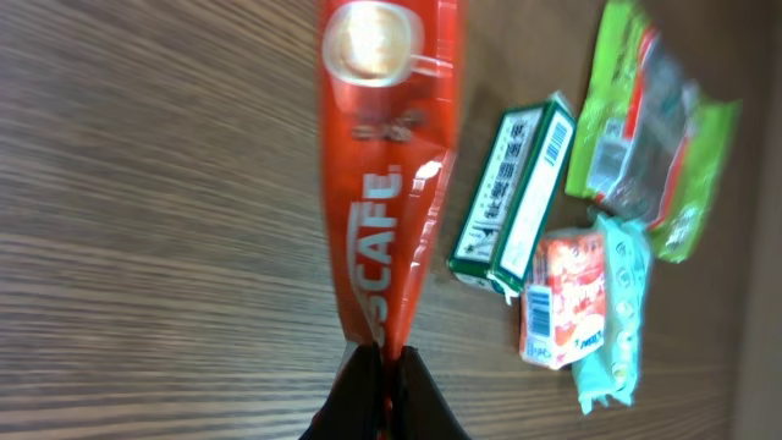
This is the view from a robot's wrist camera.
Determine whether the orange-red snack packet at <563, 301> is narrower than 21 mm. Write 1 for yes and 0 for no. 0
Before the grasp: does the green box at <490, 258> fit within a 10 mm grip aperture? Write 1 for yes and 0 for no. 0
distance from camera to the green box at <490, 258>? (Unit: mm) It's 180 mm away.
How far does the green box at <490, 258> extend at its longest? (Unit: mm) It comes to about 96 mm.
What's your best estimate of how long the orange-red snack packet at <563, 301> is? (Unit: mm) around 75 mm
